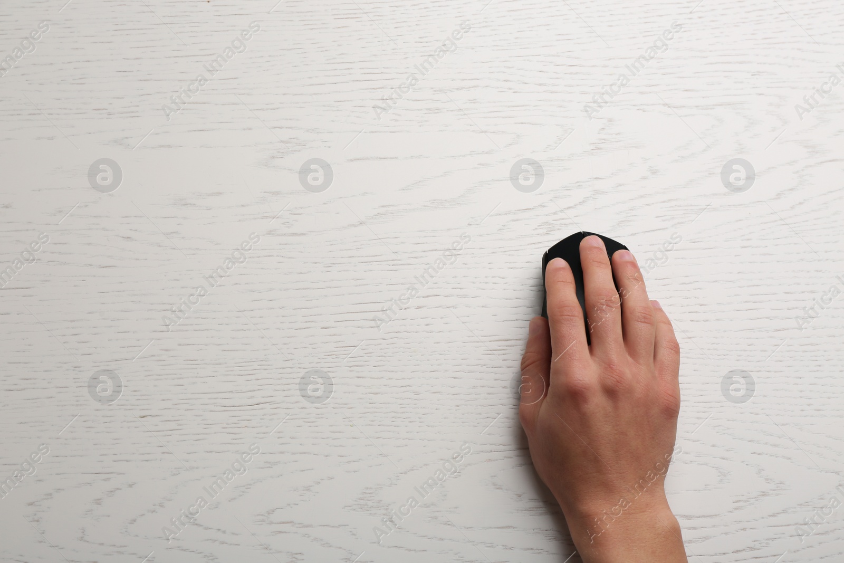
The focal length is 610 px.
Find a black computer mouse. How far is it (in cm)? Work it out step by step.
Pixel: (574, 263)
Edges: (547, 317), (586, 231)
Size in the image = √((586 − 547)² + (317 − 231)²) = 94 px
True size ≈ 6.7 cm
Depth = focal length × true size ÷ size in the image = 610 × 6.7 ÷ 94 = 43.5 cm
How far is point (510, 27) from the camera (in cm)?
47.1
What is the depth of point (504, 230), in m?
0.454
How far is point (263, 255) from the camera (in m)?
0.451
